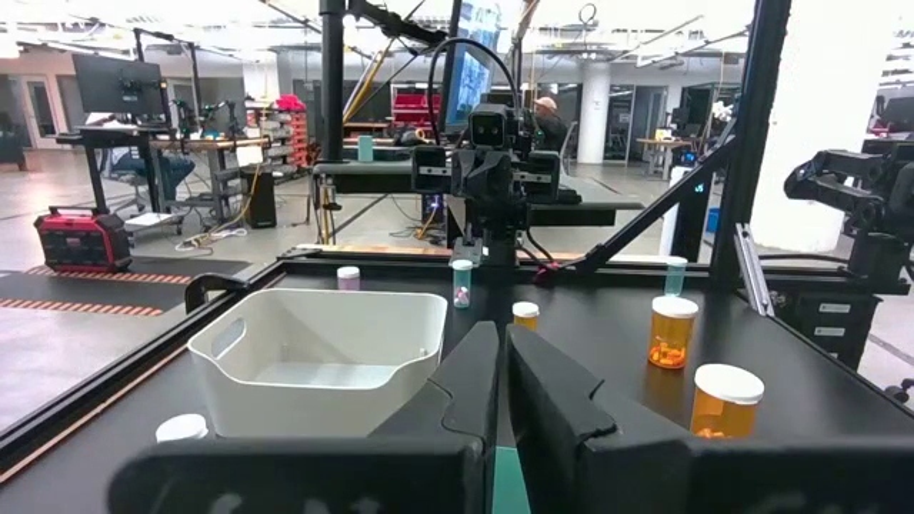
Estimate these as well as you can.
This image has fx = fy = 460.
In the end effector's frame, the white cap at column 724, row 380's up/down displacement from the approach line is 151 millimeters down.
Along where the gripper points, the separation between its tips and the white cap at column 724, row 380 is 204 millimeters.
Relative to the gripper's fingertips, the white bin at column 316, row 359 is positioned 156 millimeters to the left, 194 millimeters down and 303 millimeters forward.
